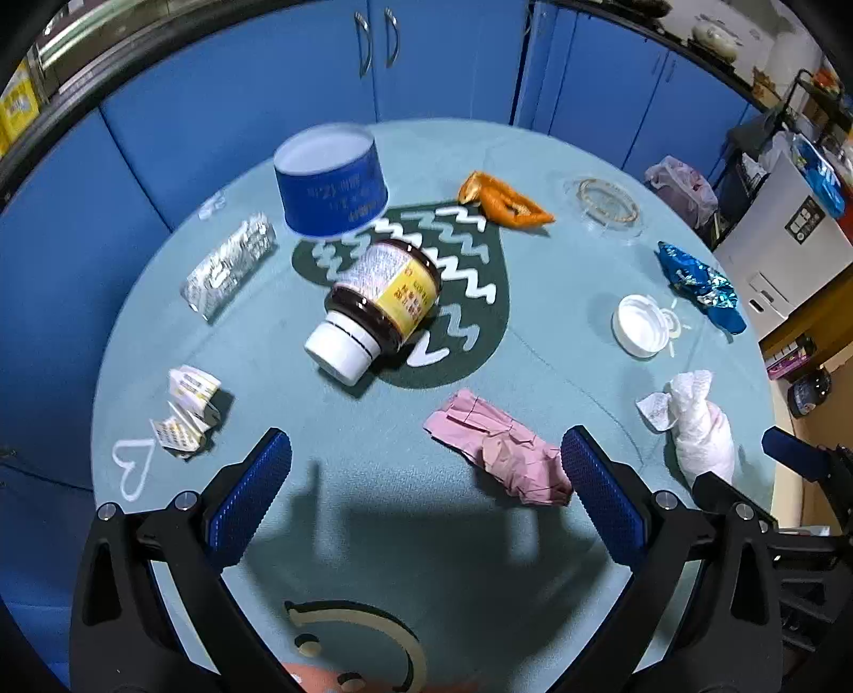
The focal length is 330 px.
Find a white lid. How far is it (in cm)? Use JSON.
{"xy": [345, 349], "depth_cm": 13.8}
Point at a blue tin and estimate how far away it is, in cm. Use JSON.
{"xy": [333, 188], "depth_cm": 18.1}
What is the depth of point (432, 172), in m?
0.25
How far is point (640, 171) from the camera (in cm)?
109.1
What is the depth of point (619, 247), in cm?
21.3
